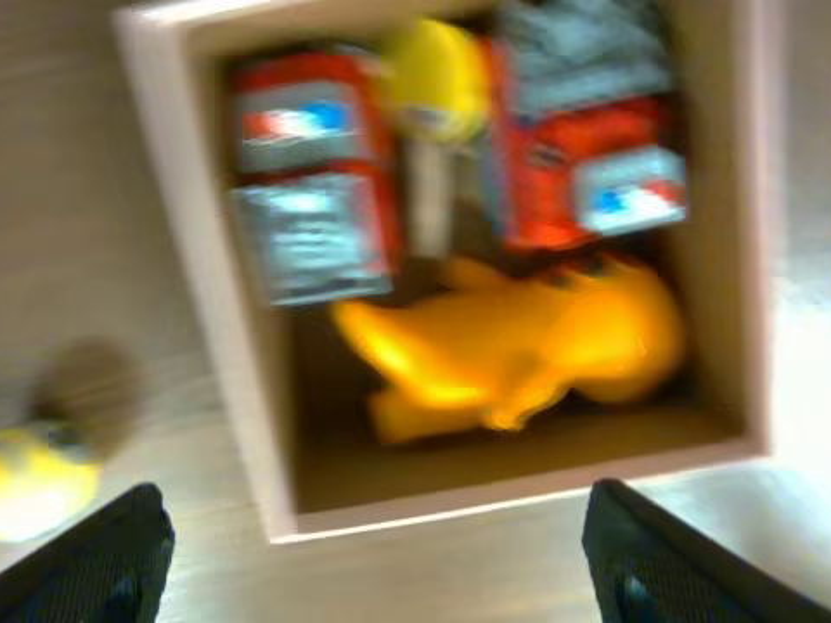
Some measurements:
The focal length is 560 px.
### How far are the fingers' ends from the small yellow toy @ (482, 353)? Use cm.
Approximately 14.7 cm.

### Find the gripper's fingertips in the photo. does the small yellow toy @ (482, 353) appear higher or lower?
Higher.

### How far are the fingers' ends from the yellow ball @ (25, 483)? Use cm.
Approximately 24.4 cm.

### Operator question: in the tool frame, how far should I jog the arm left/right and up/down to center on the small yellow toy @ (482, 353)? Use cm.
4.2 cm right and 4.7 cm down.

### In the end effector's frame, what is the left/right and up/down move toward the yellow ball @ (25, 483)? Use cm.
16.9 cm left and 11.8 cm down.

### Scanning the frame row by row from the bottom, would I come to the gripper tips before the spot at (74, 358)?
Yes.

